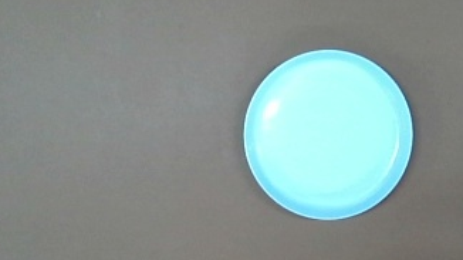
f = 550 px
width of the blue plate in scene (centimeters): 18.5
